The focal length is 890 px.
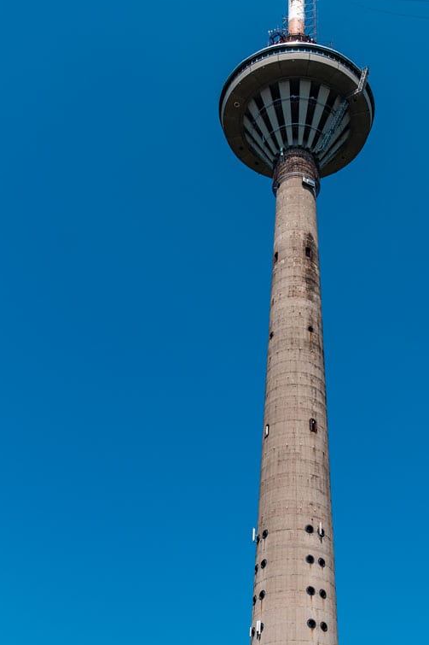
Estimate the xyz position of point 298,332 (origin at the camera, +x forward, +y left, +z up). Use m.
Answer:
(76.35, -7.31, -1.06)

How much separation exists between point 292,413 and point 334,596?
15.2 metres

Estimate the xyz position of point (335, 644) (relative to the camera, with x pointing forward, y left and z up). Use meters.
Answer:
(63.24, -8.94, -23.88)

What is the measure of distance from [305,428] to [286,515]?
7.93 m

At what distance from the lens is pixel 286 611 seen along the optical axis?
62.7 meters

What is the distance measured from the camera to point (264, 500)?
229ft

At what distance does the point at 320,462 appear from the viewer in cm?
7086

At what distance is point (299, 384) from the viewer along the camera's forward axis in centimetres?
7363

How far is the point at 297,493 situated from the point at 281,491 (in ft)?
4.41

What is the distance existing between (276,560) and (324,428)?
13.0 metres

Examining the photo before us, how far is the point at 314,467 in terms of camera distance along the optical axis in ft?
230

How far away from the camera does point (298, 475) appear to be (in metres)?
69.0

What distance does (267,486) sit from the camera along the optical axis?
70051mm

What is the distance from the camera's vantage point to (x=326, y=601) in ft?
212

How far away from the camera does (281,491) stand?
2699 inches

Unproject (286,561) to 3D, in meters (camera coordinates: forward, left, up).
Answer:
(64.95, -5.36, -17.98)
